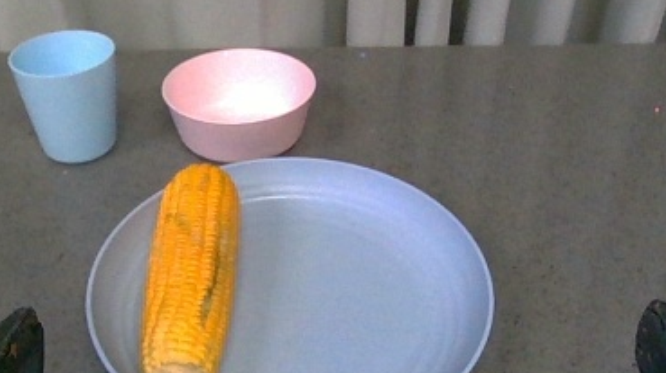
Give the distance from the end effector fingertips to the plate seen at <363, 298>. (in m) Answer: 0.325 m
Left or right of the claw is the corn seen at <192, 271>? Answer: left
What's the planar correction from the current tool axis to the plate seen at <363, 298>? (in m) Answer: 0.041 m right, 0.207 m down
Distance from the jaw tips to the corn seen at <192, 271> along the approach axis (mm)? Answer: 223 mm
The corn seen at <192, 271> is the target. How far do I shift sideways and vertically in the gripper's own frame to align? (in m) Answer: 0.054 m left, 0.168 m down
